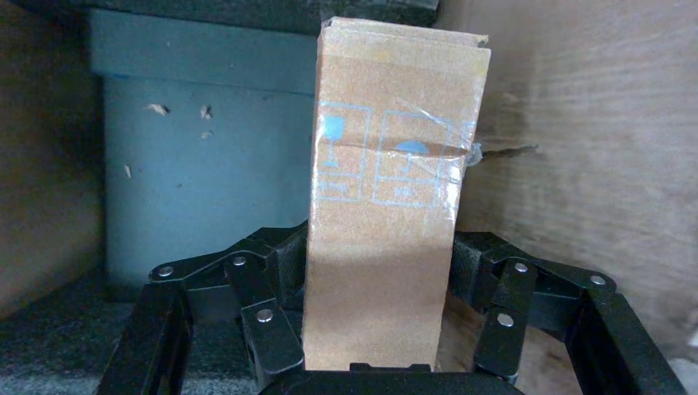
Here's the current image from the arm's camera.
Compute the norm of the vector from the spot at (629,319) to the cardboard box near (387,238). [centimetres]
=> 7 cm.
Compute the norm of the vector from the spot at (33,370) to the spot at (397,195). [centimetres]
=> 25 cm.
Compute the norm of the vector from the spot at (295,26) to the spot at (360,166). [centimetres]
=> 18 cm.
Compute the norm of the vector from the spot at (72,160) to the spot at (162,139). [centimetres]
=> 7 cm.
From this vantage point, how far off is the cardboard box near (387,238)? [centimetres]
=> 13 cm.
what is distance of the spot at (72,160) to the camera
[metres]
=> 0.28 m.
